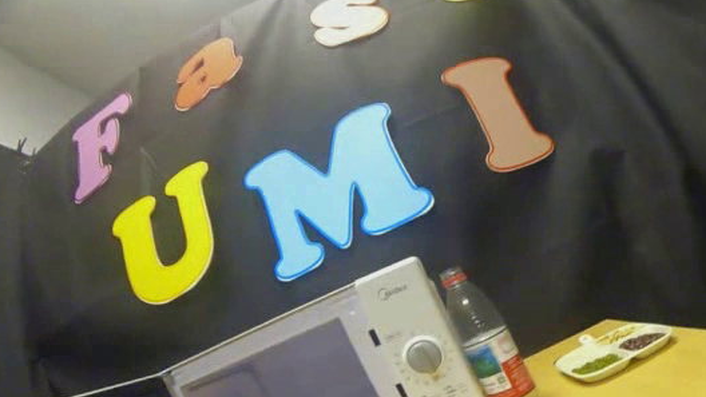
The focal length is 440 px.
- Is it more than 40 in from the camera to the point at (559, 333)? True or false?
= false
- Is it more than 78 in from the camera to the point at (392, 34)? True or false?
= false
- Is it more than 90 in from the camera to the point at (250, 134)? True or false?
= false
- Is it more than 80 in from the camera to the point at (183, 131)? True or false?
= false
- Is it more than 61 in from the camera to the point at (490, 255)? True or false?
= false
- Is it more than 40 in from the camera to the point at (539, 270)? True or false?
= false
